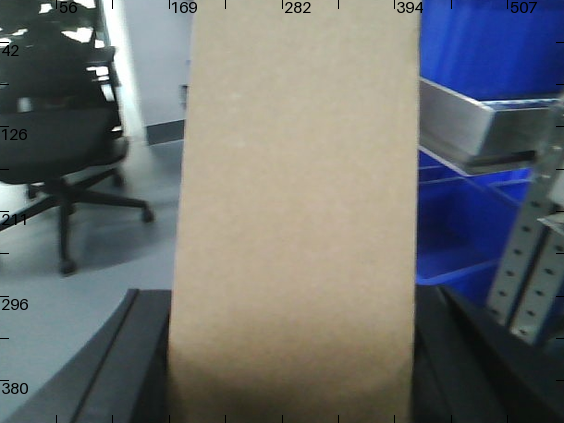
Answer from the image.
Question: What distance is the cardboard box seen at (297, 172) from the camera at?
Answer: Roughly 3.4 inches

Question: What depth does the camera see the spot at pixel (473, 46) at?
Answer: Roughly 25.8 inches

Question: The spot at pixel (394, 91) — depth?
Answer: Roughly 3.5 inches

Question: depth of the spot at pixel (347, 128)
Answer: Roughly 3.4 inches

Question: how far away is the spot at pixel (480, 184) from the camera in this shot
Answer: Roughly 52.3 inches

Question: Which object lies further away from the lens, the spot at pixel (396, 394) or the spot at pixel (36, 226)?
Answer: The spot at pixel (36, 226)

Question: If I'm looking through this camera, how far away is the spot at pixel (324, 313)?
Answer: Roughly 3.4 inches

